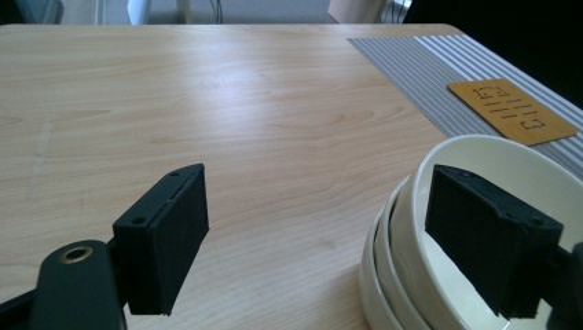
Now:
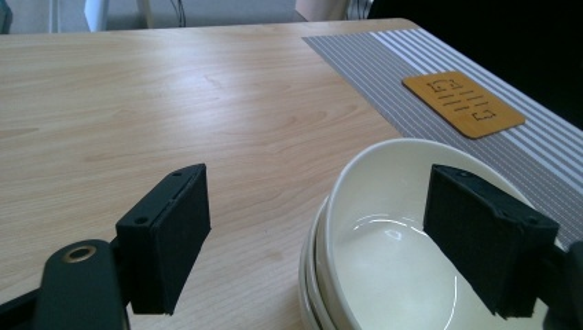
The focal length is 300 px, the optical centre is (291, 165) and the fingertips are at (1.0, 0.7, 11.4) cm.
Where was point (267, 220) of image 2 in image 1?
[320, 210]
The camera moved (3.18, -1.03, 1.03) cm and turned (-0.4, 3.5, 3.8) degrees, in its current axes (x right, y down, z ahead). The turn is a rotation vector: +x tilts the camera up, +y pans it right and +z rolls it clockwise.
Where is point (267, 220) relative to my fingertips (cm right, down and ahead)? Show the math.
Same point in image 1: (320, 210)
Lens distortion: small
Corrected for the turn = (320, 210) rotated by (0.4, -3.5, -3.8) degrees = (304, 206)
Shift in x = 304 - 267 = 37 px
Pixels from centre = 304 - 291 = 13 px
Depth = (focal length * move right - pixels from centre * move ahead) / shift = (300 * 3.18 - 13 * 1.03) / 37 = (954 - 13.39) / 37 = 940.61 / 37 = 25.4 cm
Right of the camera = (x - centre x) * depth / focal length = (267 - 291) * 25.4 / 300 = -2.0 cm
Down from the camera = (y - centre y) * depth / focal length = (220 - 165) * 25.4 / 300 = 4.7 cm
Offset = (right, down, depth) - fingertips = (-2.0, 4.7, 25.4) - (1.0, 0.7, 11.4) = (-3.0, 4.0, 14.0) cm
Between the fingers? no
